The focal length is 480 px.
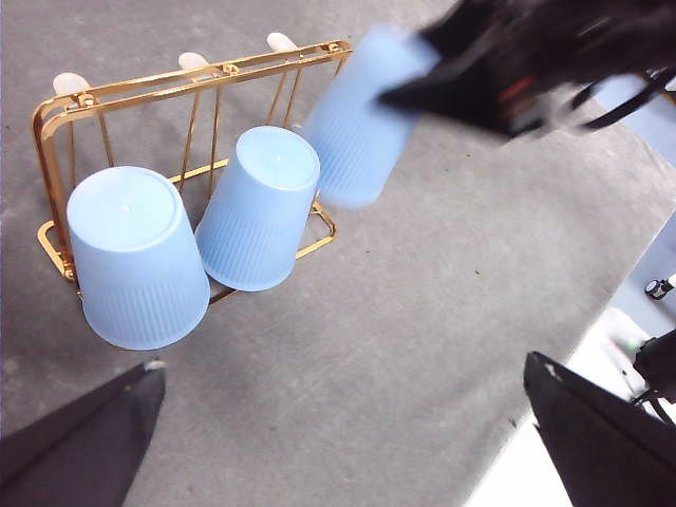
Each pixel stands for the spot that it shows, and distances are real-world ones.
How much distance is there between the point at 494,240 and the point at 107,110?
0.440 m

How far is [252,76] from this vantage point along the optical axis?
0.310m

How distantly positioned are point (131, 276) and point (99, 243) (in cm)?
2.6

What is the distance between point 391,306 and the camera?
46.6cm

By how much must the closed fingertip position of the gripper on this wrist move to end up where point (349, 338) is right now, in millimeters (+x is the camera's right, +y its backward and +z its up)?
(2, -309, -47)

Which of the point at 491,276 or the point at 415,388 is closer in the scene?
the point at 415,388

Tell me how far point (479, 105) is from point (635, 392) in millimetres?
398

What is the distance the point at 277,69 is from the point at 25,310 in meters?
0.252

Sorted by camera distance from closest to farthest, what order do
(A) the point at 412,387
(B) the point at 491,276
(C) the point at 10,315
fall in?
1. (C) the point at 10,315
2. (A) the point at 412,387
3. (B) the point at 491,276

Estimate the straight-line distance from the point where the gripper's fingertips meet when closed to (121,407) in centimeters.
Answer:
5.3

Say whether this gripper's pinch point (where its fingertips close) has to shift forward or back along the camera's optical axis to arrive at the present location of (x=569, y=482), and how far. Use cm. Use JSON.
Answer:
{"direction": "back", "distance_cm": 2.2}

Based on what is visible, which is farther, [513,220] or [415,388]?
[513,220]

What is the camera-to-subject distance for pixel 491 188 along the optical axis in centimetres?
62.1

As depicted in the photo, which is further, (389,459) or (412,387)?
(412,387)

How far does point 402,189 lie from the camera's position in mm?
564

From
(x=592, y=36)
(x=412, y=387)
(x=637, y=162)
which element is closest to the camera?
(x=592, y=36)

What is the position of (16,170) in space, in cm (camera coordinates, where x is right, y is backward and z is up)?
(-28.1, -41.0, 7.1)

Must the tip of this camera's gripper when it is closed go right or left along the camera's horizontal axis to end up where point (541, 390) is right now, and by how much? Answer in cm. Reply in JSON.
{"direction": "right", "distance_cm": 4.4}

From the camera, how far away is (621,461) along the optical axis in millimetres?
84

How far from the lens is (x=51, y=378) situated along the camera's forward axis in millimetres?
335

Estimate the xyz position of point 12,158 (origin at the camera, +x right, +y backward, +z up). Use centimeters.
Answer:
(-28.8, -41.5, 8.2)

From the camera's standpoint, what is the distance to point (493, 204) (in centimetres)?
60.5

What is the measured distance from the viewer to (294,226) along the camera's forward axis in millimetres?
338

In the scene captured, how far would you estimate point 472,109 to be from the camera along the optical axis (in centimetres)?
28.4

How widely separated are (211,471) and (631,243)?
605 mm

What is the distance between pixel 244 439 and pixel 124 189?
0.200 meters

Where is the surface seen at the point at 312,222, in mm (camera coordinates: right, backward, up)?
(-35, -491, 33)
